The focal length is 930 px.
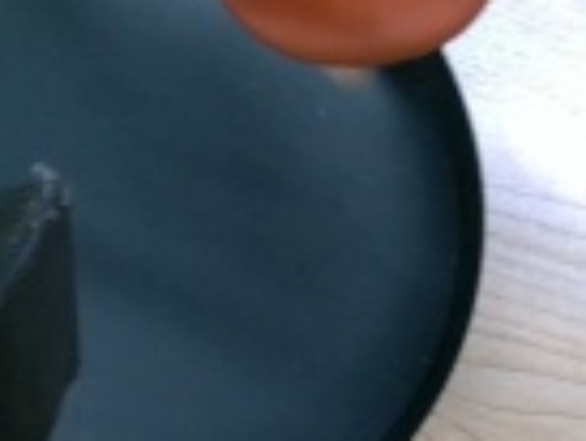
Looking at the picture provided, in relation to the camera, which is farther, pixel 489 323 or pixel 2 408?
pixel 489 323

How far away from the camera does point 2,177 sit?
22.5 centimetres

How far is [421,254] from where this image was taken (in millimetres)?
219

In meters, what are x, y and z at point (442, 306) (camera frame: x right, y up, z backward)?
(0.035, -0.020, -0.218)

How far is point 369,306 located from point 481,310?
0.026m

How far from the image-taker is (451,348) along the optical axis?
0.691 ft

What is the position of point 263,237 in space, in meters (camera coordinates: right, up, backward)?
(-0.007, -0.004, -0.221)

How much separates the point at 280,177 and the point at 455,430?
0.072m

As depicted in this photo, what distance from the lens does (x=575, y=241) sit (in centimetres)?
22.2

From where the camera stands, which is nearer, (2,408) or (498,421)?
(2,408)

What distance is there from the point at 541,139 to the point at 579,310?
42 mm

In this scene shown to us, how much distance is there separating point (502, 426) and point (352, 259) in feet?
0.170

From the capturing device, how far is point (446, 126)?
0.219 meters

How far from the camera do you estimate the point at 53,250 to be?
95 millimetres

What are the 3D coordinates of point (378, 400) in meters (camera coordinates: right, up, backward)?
(0.020, -0.042, -0.216)

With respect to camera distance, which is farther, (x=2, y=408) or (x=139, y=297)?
(x=139, y=297)

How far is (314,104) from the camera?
22.4 cm

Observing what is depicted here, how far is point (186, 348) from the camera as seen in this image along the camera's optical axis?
8.62 inches

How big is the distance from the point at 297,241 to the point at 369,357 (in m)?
0.032

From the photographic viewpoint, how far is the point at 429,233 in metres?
0.219
